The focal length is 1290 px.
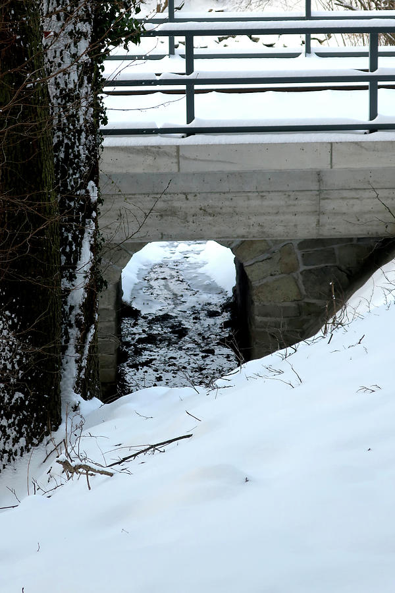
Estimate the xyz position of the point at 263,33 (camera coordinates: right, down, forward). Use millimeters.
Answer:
(533, -2141, 10484)

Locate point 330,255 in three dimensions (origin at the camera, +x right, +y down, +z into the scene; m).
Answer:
(1.44, -0.44, 13.92)

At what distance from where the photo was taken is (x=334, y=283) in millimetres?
13906

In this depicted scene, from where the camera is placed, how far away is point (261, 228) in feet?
38.0

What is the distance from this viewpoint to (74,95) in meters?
7.80

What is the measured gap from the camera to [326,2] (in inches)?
1158

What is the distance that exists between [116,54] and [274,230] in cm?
548

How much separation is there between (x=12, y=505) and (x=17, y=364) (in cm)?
108

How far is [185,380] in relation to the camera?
610 inches

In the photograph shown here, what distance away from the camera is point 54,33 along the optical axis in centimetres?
713

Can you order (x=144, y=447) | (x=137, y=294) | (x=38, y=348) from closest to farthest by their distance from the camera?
(x=144, y=447) < (x=38, y=348) < (x=137, y=294)

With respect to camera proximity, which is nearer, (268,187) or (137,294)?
(268,187)

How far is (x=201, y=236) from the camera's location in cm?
1150

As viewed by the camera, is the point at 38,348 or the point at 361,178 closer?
the point at 38,348

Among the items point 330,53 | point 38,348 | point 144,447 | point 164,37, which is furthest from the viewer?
point 164,37

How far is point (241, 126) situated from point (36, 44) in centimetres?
405

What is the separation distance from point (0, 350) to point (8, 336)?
7.0 inches

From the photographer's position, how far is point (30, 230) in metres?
7.05

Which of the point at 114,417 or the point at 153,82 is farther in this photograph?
the point at 153,82

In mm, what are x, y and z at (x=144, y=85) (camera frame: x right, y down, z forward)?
(-428, -1703, 10398)

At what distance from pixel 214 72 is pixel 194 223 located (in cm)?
144

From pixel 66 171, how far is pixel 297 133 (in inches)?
147

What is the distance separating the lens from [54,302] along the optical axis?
7.62 meters
